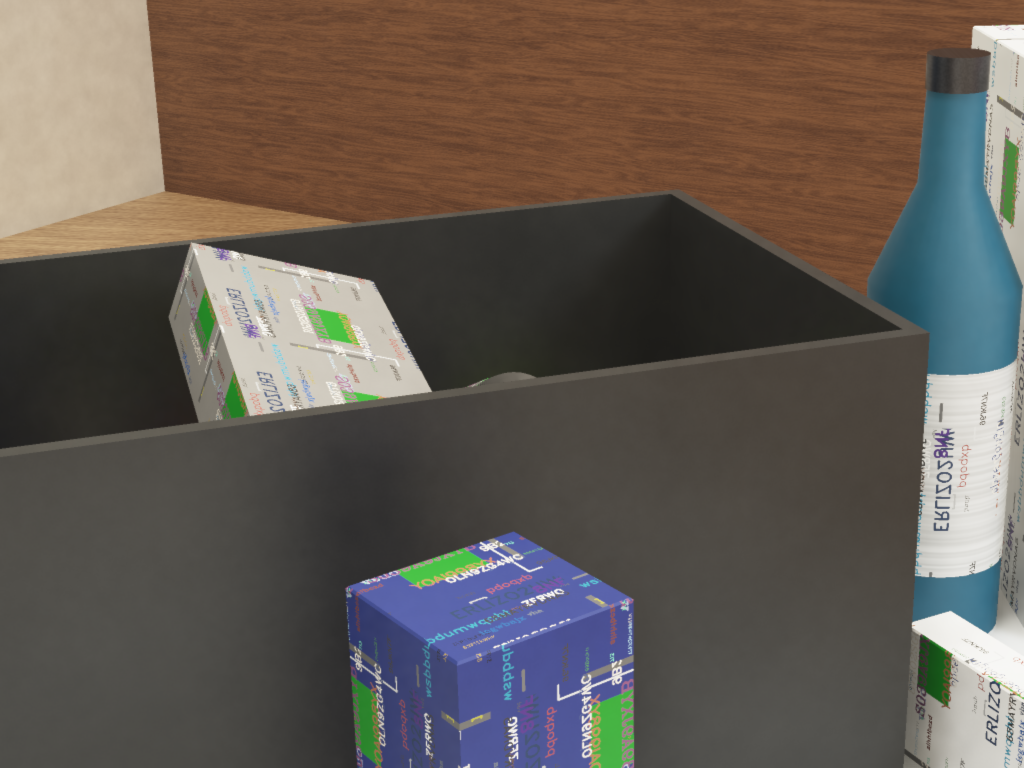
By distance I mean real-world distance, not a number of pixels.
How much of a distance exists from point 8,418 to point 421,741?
1.257 ft

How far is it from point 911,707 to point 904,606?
0.264 feet

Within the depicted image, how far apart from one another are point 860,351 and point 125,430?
38.1 cm

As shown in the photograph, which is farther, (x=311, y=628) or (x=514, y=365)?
(x=514, y=365)

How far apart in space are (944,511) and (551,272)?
236 millimetres

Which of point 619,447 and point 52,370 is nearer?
point 619,447

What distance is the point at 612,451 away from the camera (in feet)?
2.188

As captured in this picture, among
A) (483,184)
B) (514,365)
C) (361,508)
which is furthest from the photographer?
(483,184)

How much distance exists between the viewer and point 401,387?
29.26 inches

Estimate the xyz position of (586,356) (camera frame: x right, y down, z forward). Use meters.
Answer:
(0.040, -0.015, 0.934)

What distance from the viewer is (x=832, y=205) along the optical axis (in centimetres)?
383.4

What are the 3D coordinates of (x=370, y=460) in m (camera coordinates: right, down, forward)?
(-0.052, 0.028, 0.637)

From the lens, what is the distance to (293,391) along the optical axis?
70.2cm

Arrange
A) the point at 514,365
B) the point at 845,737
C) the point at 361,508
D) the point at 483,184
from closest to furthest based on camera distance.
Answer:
the point at 361,508, the point at 845,737, the point at 514,365, the point at 483,184

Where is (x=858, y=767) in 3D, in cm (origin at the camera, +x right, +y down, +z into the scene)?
(15.1, 16.7, 75.5)

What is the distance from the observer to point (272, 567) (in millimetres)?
639

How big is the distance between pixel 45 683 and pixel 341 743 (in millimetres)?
117

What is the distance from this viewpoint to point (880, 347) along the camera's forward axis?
0.688 m

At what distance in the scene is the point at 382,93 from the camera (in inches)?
176.90

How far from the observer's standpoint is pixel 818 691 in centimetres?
73.5

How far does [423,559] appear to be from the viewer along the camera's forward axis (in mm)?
657

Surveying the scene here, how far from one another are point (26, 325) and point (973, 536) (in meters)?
0.483
